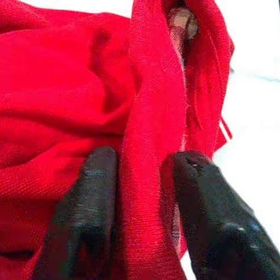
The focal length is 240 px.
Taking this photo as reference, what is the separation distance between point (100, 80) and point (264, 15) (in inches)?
7.64

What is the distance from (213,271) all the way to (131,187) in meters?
0.03

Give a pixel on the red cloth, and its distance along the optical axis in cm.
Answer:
(150, 129), 9.3 cm

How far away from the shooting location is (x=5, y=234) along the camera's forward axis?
86 millimetres

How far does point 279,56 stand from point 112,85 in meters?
0.16

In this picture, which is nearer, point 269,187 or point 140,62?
point 140,62

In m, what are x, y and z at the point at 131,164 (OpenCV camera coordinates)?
(-0.003, 0.009, 0.084)

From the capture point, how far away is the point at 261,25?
0.23m

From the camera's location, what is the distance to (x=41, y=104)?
0.10m

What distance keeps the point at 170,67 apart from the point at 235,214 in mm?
74

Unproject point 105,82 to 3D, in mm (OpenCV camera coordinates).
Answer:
(-19, -32, 131)

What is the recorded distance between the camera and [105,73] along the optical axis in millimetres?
138

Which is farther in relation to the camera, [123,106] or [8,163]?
[123,106]

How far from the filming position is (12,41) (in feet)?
0.38

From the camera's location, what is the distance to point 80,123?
0.10 meters

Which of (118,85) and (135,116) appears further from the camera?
(118,85)

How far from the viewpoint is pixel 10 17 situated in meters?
0.12

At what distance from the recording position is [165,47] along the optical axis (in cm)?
11.7
